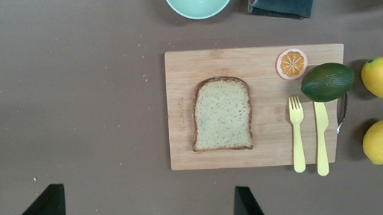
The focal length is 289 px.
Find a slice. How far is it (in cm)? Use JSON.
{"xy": [222, 113], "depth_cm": 55.2}
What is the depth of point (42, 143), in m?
0.591
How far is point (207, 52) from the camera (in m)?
0.530
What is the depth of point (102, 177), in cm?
60.5
